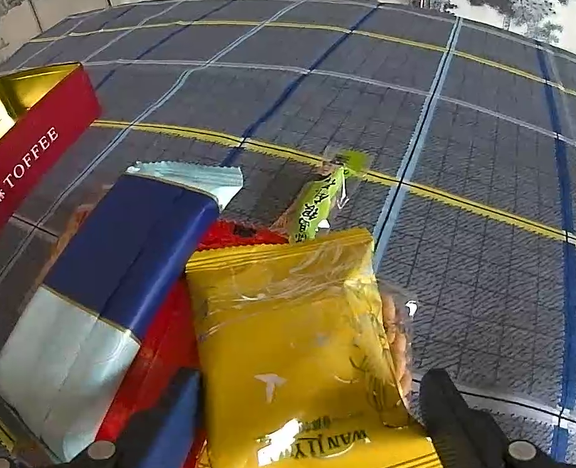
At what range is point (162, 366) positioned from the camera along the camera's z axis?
0.399 feet

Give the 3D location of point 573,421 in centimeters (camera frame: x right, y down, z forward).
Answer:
(12.1, 7.7, 11.5)

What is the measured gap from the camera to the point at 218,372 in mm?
108

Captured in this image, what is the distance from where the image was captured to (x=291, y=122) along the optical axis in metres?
0.26

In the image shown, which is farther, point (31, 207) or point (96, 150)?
point (96, 150)

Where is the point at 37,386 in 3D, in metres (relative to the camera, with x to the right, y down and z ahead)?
(-0.084, 0.048, 0.100)

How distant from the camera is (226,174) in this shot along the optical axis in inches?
5.99

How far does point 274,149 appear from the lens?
0.24 m

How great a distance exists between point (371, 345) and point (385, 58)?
28.9 centimetres

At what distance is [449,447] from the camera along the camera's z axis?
0.08m

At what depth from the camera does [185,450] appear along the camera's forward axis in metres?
0.09

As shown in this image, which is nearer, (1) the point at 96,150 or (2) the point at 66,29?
(1) the point at 96,150

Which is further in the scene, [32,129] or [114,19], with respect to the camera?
[114,19]

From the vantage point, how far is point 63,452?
8.9cm

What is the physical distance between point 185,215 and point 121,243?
1.03 inches

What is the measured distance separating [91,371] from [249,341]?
2.03 inches

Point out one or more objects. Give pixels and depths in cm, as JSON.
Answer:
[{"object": "yellow packet", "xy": [299, 369], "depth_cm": 10.6}, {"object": "green stick pack", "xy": [318, 206], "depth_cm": 18.5}, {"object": "red toffee tin", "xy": [4, 186], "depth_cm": 21.9}, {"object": "checked blue-grey tablecloth", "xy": [506, 148], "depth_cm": 22.9}, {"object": "navy-and-pale-blue pack", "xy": [110, 299], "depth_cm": 11.8}, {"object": "red packet", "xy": [155, 369], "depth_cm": 12.1}]

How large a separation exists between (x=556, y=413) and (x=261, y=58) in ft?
1.13
